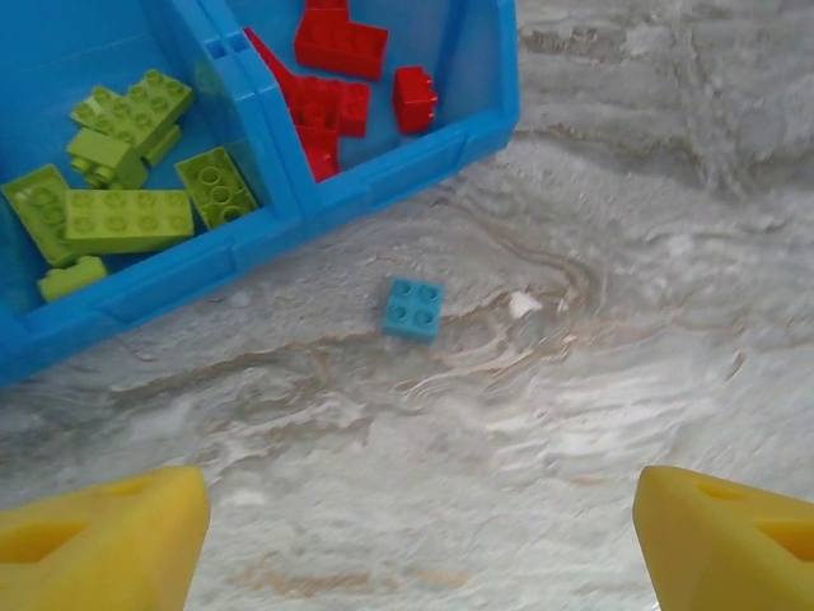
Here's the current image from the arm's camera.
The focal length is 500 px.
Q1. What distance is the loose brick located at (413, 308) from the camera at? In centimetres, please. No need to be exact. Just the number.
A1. 30

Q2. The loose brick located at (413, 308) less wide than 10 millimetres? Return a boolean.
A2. False

